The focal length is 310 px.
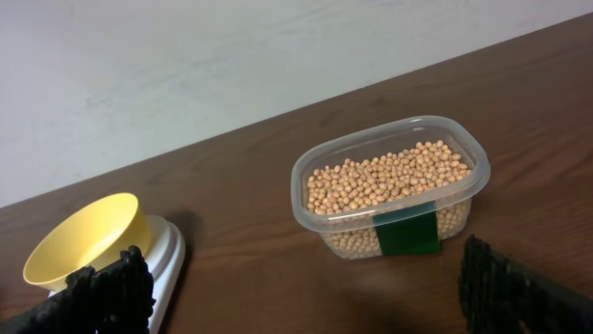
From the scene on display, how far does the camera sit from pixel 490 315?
7.4 centimetres

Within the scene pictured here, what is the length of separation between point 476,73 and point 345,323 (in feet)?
1.459

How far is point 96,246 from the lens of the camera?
0.365m

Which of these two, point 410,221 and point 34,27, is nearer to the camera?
point 410,221

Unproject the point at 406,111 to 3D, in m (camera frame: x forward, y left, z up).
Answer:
(0.470, -0.165, 0.084)

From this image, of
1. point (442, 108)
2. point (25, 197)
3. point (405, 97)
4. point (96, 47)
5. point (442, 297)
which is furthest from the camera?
point (25, 197)

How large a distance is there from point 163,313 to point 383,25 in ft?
1.743

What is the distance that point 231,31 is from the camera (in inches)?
21.11

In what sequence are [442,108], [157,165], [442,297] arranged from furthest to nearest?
[157,165], [442,108], [442,297]

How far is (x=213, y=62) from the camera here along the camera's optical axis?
56.2cm

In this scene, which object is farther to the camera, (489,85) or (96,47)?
(96,47)

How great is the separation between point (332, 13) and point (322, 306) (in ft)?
1.513

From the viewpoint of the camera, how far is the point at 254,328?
26.7 cm

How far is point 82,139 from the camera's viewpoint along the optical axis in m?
0.634

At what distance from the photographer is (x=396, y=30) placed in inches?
21.38

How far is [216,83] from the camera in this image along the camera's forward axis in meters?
0.583

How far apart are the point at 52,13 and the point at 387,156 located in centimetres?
58.6

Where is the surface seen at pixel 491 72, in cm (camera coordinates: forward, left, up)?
(48.1, -30.3, 14.6)

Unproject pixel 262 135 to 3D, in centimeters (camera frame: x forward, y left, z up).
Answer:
(57.3, 6.2, 5.7)

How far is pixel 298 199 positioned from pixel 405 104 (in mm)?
302

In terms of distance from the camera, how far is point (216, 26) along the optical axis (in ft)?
1.742

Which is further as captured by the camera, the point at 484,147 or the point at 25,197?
the point at 25,197

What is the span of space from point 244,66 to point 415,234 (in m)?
0.440
